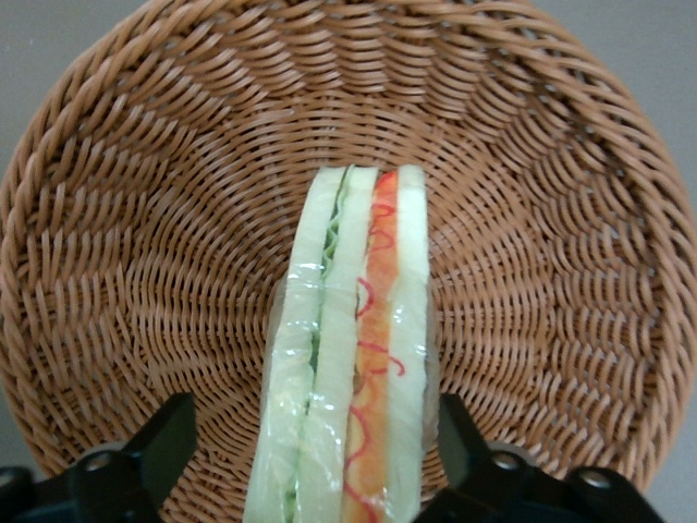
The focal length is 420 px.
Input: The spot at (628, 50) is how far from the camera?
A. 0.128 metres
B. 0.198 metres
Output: B. 0.198 metres
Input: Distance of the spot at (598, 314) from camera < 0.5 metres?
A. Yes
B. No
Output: A. Yes
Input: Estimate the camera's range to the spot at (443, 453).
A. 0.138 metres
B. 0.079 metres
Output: A. 0.138 metres
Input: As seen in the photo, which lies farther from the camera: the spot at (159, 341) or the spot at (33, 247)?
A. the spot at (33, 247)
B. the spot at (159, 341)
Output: B. the spot at (159, 341)
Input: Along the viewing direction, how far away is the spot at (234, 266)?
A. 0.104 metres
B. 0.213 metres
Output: B. 0.213 metres
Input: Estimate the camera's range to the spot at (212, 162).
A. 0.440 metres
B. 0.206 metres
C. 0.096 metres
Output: B. 0.206 metres
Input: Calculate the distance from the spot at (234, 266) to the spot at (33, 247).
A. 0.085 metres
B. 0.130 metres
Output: A. 0.085 metres
